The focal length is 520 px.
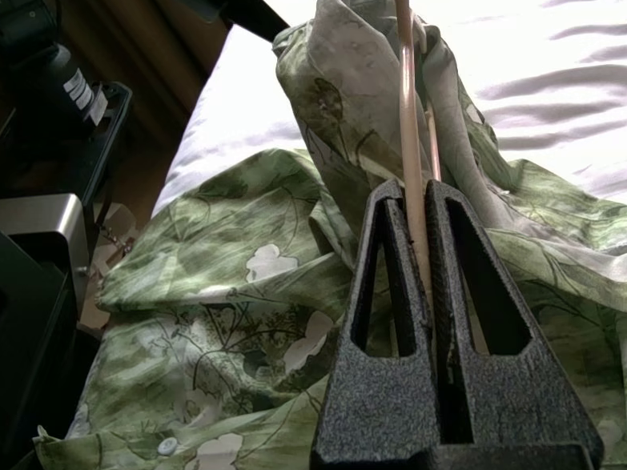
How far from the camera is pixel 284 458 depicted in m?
0.297

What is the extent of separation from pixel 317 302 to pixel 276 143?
0.207 metres

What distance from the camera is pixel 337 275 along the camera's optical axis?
1.204ft

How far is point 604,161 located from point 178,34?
4.304ft

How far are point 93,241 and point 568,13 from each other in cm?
55.3

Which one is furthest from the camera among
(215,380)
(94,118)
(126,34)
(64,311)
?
(126,34)

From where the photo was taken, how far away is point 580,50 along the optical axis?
0.425m

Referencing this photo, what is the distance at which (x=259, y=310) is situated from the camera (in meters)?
0.396

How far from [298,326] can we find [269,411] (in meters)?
0.065

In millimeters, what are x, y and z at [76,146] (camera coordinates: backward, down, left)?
(-662, -108, 285)

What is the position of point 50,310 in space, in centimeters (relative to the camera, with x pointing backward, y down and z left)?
(-52.3, 7.1, 24.6)

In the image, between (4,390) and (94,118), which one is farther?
(94,118)

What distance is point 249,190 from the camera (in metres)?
0.488

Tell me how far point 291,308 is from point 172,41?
1.243 metres

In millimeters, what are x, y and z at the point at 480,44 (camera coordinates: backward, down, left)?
(-488, -189, -165)

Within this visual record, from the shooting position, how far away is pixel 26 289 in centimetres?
49.3

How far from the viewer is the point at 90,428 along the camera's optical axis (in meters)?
0.407

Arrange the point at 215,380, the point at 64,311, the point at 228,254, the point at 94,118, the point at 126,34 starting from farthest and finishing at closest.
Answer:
the point at 126,34 → the point at 94,118 → the point at 64,311 → the point at 228,254 → the point at 215,380

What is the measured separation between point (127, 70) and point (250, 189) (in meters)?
1.176

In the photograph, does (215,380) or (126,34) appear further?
(126,34)

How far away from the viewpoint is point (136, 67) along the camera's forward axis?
148.2cm

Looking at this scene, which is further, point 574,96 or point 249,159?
point 249,159

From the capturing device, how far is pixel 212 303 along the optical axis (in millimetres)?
401
